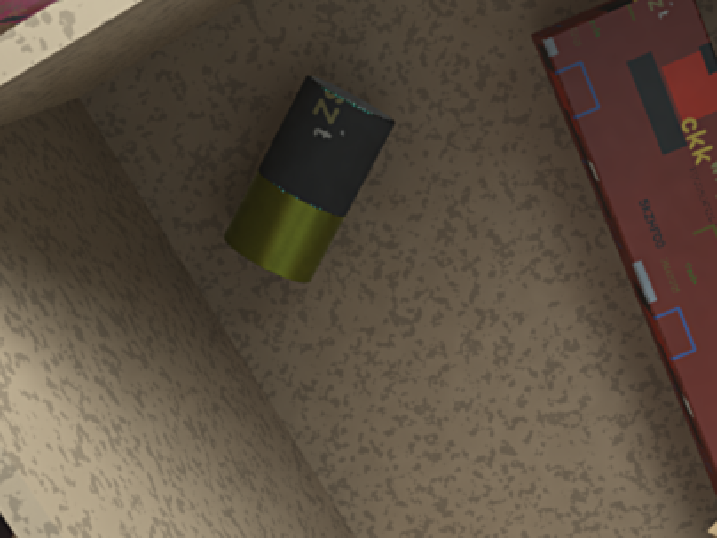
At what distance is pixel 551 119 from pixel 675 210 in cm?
5.8

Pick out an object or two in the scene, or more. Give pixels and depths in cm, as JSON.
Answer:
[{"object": "battery", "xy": [307, 180], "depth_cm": 44.9}, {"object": "box", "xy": [693, 228], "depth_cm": 44.5}]

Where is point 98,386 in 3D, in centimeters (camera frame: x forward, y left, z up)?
(34.3, 6.3, -2.9)

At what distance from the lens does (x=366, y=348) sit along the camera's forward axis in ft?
1.618

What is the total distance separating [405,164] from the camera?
48.0 centimetres

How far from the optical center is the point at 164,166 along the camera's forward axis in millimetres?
482

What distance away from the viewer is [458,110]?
1.561ft

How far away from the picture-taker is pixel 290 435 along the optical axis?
49.8cm

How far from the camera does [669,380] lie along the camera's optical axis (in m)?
0.492

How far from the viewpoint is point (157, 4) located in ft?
0.937

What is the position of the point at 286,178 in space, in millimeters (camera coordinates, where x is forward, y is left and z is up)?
(450, 23, 29)

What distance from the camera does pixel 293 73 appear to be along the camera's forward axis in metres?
0.475
